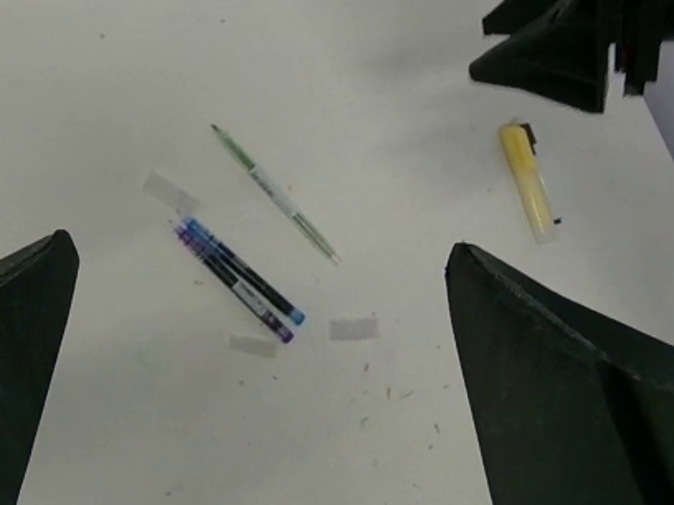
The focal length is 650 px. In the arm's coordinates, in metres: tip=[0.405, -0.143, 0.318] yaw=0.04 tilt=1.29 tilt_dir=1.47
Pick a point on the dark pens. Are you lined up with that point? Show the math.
Dark pens: at (238, 284)
Spot straight below the gripper: (65, 363)
Offset right in the picture ≈ 0.112 m
Offset up in the picture ≈ 0.061 m
Picture right, in the arm's axes = (cos(yaw), sin(yaw)) = (cos(0.04), sin(0.04)) = (0.999, 0.040)
Picture up, in the arm's axes = (-sin(yaw), cos(yaw)) = (-0.040, 0.999)
Move = offset right · picture right + offset up · picture up = 0.112 · (0.999, 0.040) + 0.061 · (-0.040, 0.999) = (0.109, 0.065) m
New position = tip + move = (0.405, -0.143) + (0.109, 0.065) = (0.514, -0.078) m
Distance to move = √(0.109² + 0.065²) = 0.127 m
Lined up (within 0.02 m)? 0.127 ≥ 0.02, so no
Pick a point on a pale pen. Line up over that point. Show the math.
Pale pen: at (276, 195)
Spot straight below the gripper: (65, 363)
Offset right in the picture ≈ 0.140 m
Offset up in the picture ≈ 0.134 m
Picture right, in the arm's axes = (cos(yaw), sin(yaw)) = (cos(0.04), sin(0.04)) = (0.999, 0.040)
Picture up, in the arm's axes = (-sin(yaw), cos(yaw)) = (-0.040, 0.999)
Move = offset right · picture right + offset up · picture up = 0.140 · (0.999, 0.040) + 0.134 · (-0.040, 0.999) = (0.135, 0.139) m
New position = tip + move = (0.405, -0.143) + (0.135, 0.139) = (0.540, -0.004) m
Distance to move = √(0.135² + 0.139²) = 0.194 m
Already lined up (within 0.02 m)? 0.194 ≥ 0.02, so no
